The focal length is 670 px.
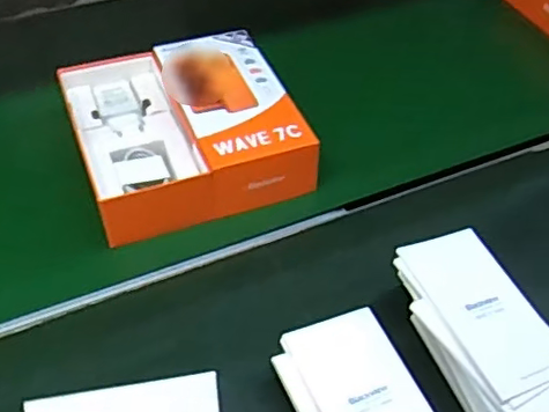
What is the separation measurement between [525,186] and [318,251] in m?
0.199

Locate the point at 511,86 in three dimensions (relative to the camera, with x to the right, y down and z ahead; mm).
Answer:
(262, -132, 724)

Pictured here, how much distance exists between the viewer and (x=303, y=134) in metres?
0.546

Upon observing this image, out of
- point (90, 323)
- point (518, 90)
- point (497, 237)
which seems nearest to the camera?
point (90, 323)

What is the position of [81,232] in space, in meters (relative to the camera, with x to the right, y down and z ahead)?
(-0.161, 0.022, 0.576)

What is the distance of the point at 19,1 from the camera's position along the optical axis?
0.796m

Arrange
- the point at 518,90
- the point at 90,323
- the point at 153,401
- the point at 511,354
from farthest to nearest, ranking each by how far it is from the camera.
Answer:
the point at 518,90, the point at 90,323, the point at 511,354, the point at 153,401

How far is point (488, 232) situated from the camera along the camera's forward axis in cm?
54.8

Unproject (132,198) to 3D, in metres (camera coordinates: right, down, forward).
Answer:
(-0.107, -0.006, 0.518)

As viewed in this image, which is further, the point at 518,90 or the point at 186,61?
the point at 518,90

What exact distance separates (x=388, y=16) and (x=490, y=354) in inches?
19.88

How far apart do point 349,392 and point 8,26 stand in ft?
1.976

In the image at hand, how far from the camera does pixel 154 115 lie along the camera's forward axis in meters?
0.591

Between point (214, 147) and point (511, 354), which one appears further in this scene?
point (214, 147)

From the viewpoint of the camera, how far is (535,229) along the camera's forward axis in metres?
0.550

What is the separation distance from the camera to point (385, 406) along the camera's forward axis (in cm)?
41.3

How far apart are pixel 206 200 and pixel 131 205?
0.059 meters

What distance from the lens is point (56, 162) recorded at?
2.052 ft

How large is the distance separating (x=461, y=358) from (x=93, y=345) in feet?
0.822

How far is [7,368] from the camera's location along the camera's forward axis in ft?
1.517

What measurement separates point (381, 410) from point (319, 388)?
0.041 meters

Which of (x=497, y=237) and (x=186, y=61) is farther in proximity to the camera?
(x=186, y=61)

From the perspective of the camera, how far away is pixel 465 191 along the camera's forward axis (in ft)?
1.874
